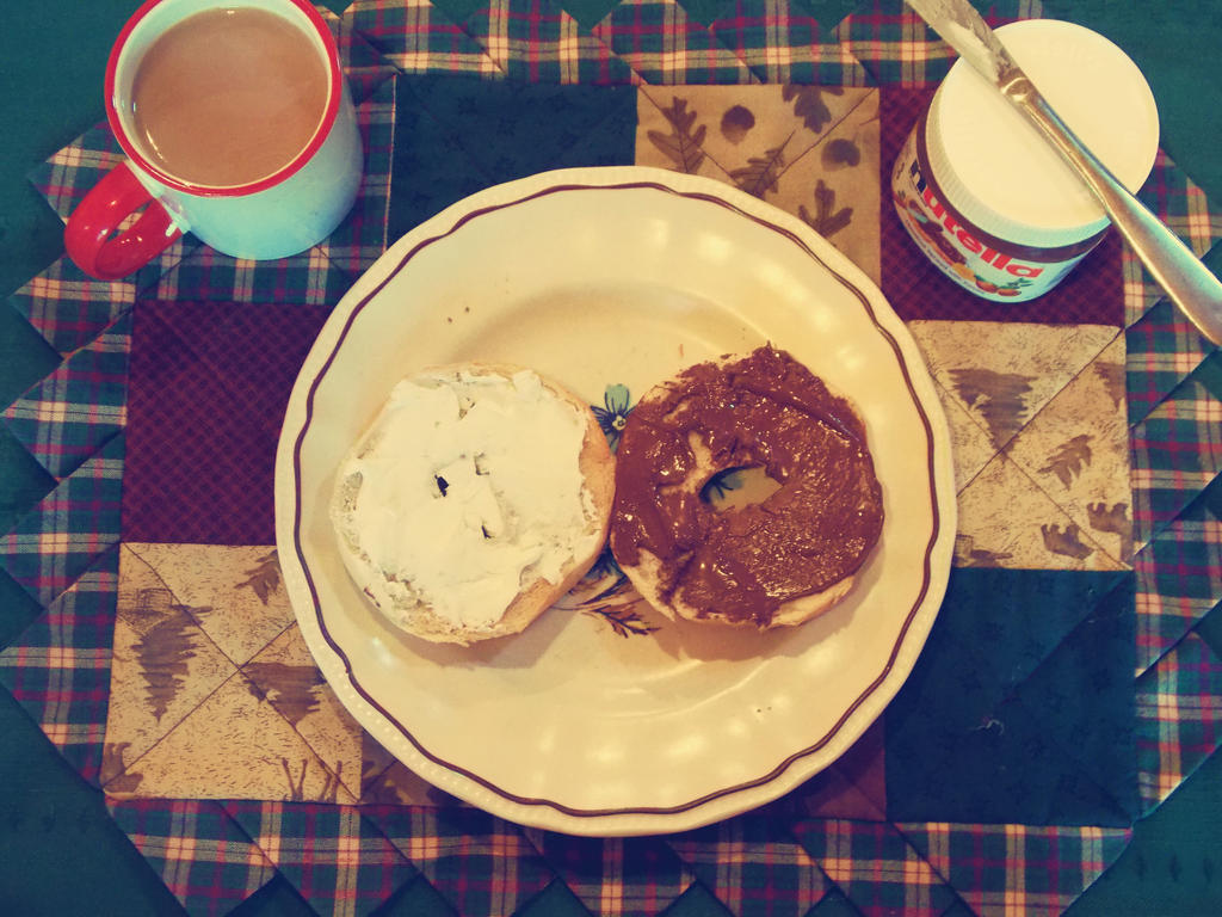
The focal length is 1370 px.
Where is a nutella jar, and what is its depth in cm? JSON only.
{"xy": [1013, 166], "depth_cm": 47.9}
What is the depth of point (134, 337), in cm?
54.3
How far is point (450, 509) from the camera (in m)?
0.482
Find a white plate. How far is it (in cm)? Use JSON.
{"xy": [594, 334], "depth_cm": 53.3}
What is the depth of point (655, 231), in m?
0.520
